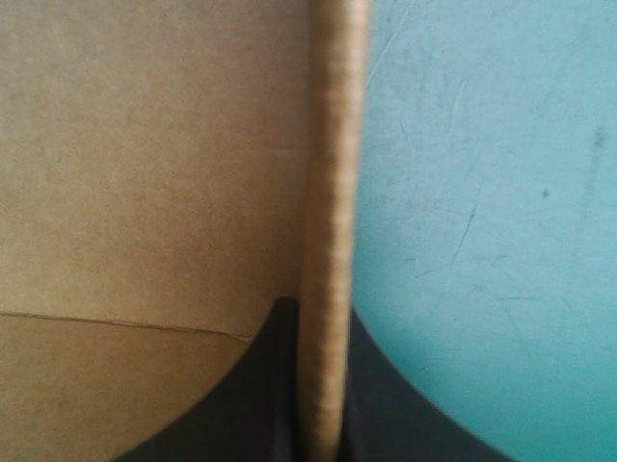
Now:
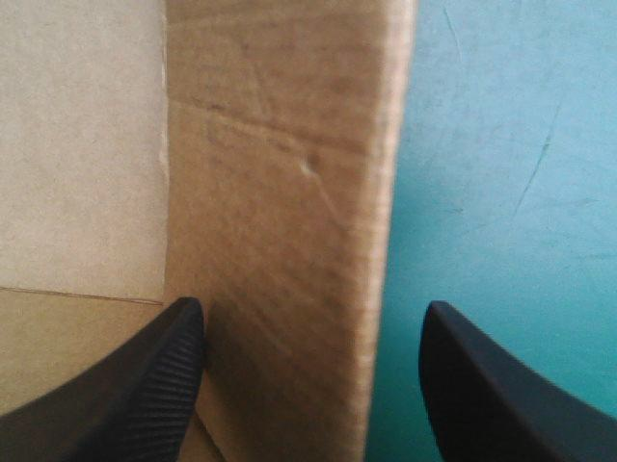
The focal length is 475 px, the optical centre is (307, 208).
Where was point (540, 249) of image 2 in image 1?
[472, 291]
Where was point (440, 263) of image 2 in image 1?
[399, 299]
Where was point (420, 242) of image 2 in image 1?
[385, 282]
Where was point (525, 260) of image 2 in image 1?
[461, 299]
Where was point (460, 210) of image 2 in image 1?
[413, 259]
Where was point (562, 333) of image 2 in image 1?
[491, 358]
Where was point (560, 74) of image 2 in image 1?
[479, 167]
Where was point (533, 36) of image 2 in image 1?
[460, 141]
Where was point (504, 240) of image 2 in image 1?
[446, 283]
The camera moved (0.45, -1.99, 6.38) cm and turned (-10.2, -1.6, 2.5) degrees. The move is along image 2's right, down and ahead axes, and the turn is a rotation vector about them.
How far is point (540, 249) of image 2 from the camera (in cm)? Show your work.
In image 1: (472, 291)
Lens distortion: small
With the camera's turn undone = (472, 291) rotated by (10.2, 1.6, -2.5) degrees = (486, 199)
Disparity in x = 486 - 540 = -54 px
Pixels from centre = 486 - 307 = 179 px
Depth = (focal length * move right - pixels from centre * move ahead) / disparity = (475 * 0.45 - 179 * 6.38) / (-54) = (213.75 - 1142.02) / (-54) = -928.27 / (-54) = 17.2 cm
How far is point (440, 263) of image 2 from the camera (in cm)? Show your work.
In image 1: (399, 299)
Lens distortion: small
With the camera's turn undone = (399, 299) rotated by (10.2, 1.6, -2.5) degrees = (413, 209)
Disparity in y = 209 - 263 = -54 px
Pixels from centre = 209 - 208 = 1 px
Depth = (focal length * move down - pixels from centre * move ahead) / disparity = (475 * (-1.99) - 1 * 6.38) / (-54) = (-945.25 - 6.38) / (-54) = -951.63 / (-54) = 17.6 cm
